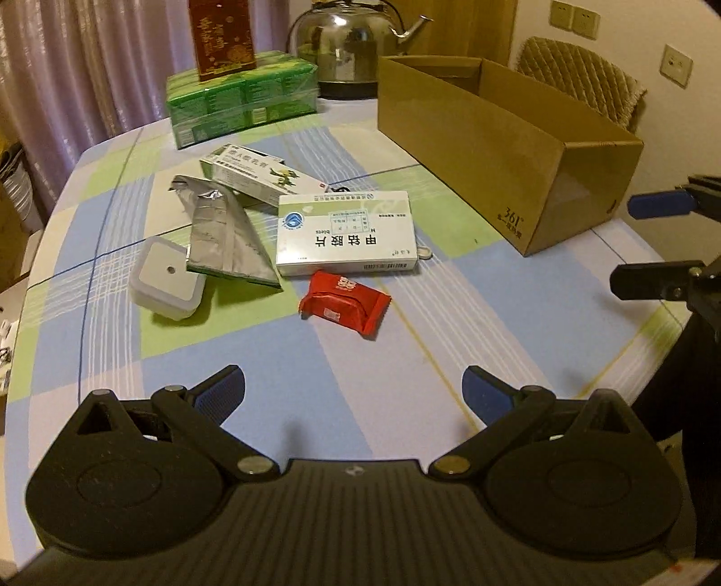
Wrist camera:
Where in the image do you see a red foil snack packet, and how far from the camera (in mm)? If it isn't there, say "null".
(x=344, y=302), 250 millimeters
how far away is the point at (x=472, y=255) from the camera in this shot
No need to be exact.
311 millimeters
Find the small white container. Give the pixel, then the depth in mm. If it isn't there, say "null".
(x=167, y=277), 240 millimeters
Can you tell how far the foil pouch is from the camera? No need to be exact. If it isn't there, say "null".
260 millimeters
